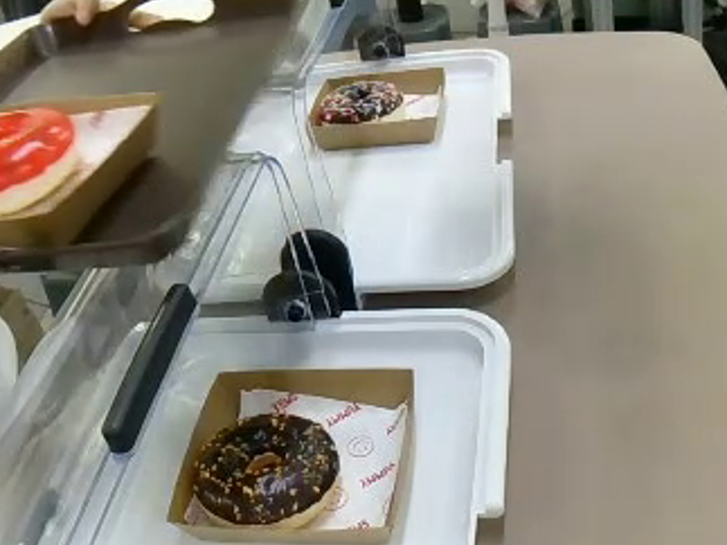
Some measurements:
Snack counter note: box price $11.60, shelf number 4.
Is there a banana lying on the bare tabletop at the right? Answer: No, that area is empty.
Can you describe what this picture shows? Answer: Decorated donuts in brown cardboard boxes sit on white trays by clear display covers, while a hand holds a dark tray with a red-topped item at the upper left.
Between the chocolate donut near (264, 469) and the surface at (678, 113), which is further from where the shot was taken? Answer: The surface at (678, 113).
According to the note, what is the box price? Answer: $11.60
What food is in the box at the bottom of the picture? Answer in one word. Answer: Donut
